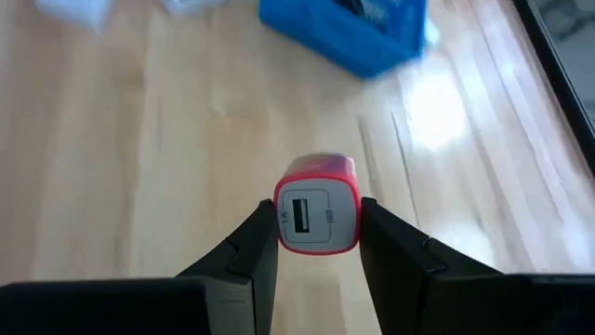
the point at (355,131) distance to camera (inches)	10.9
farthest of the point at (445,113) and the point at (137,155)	point at (445,113)
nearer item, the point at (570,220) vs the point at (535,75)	point at (570,220)
